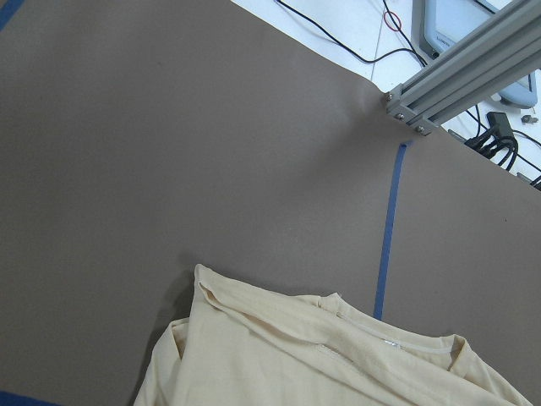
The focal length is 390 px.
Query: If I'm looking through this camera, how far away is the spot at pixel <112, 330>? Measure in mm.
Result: That's 278 mm.
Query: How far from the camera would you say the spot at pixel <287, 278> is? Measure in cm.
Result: The camera is 35.0 cm from the spot at pixel <287, 278>.
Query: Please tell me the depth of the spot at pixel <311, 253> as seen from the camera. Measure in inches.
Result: Looks like 14.5 in.
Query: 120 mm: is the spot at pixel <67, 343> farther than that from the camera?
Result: Yes.
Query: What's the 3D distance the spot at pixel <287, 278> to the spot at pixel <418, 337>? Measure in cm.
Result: Close to 15.5 cm.
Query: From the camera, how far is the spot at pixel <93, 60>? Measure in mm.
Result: Looks like 331 mm.
